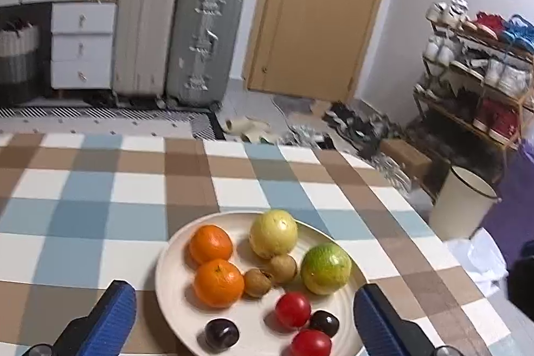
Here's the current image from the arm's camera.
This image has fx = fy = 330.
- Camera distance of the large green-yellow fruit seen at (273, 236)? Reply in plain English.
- The camera sees the large green-yellow fruit seen at (273, 236) at a depth of 35.2 centimetres.
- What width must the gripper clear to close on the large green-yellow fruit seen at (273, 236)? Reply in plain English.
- A gripper closing on the large green-yellow fruit seen at (273, 236) needs an opening of about 5.4 centimetres.
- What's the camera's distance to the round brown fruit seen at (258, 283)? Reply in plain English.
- The z-distance from the camera to the round brown fruit seen at (258, 283) is 31.7 centimetres.
